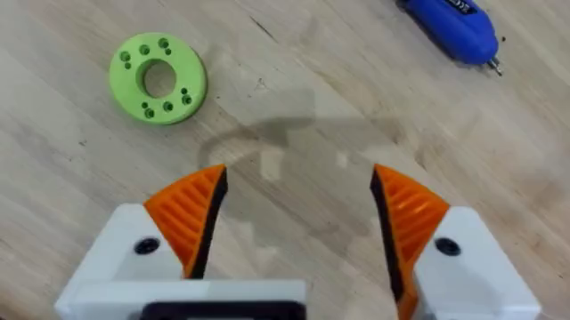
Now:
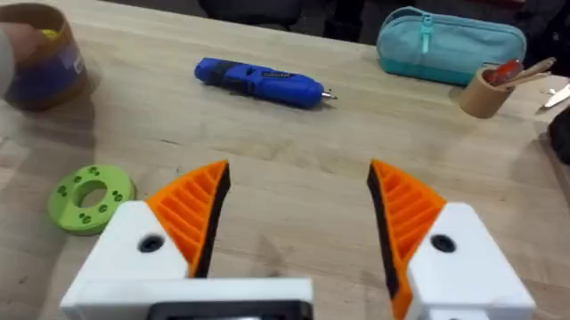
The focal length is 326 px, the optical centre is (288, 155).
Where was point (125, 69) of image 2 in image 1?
out of view
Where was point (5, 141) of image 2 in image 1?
out of view
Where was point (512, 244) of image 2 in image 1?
out of view
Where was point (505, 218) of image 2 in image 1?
out of view
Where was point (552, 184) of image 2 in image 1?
out of view
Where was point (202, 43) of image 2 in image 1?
out of view
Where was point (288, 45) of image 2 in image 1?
out of view
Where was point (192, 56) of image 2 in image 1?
out of view
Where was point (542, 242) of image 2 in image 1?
out of view
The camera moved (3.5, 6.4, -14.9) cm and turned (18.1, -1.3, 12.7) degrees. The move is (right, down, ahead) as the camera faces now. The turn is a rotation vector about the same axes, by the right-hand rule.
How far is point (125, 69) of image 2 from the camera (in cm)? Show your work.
Same point in image 1: out of view, so can't triangulate
Depth ≈ 43.3 cm
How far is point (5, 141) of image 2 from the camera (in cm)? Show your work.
Same point in image 1: out of view, so can't triangulate
Depth ≈ 36.3 cm
